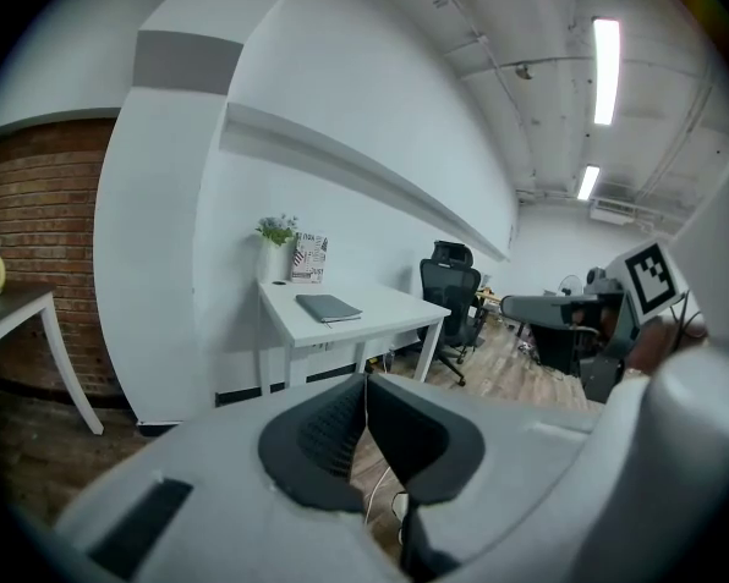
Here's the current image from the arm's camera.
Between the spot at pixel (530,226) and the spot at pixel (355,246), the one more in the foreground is the spot at pixel (355,246).
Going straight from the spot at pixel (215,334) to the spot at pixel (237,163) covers 0.8 metres.
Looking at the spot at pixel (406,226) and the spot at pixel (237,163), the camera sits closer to the spot at pixel (237,163).
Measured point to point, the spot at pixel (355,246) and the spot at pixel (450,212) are 1.0 metres apart.
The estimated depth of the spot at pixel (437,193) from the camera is 1.3 metres.
